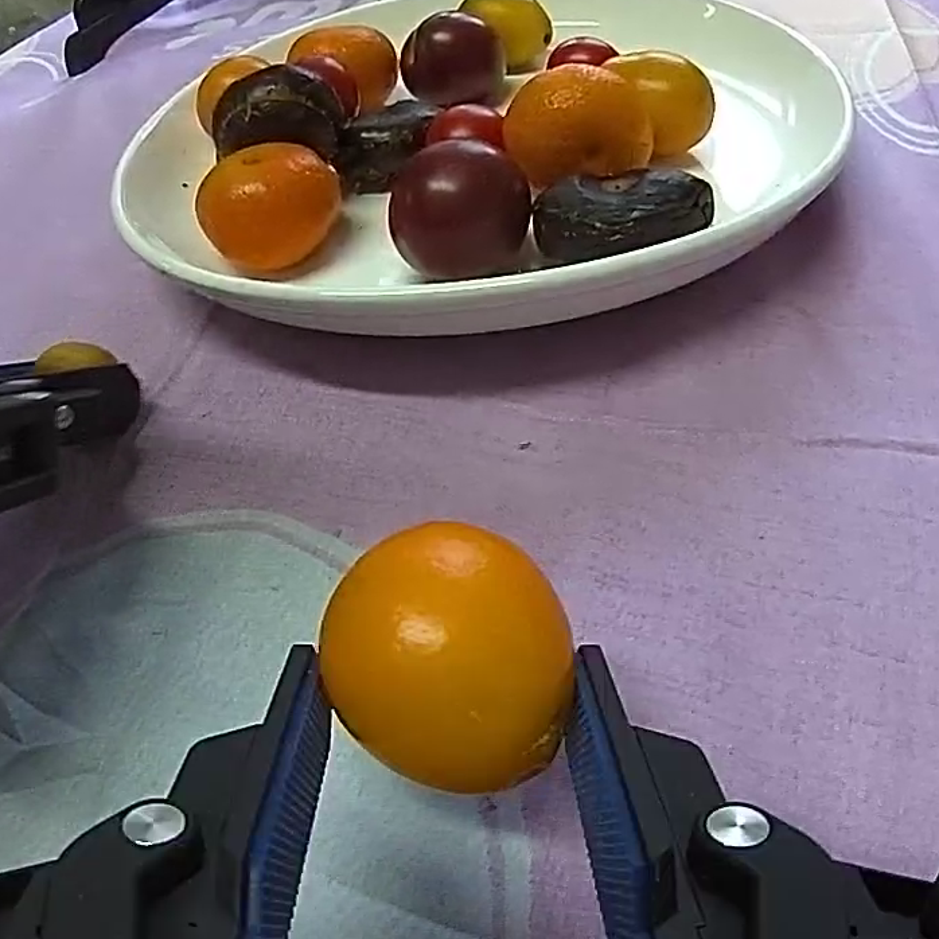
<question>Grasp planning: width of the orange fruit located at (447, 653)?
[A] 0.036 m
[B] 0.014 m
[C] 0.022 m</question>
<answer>A</answer>
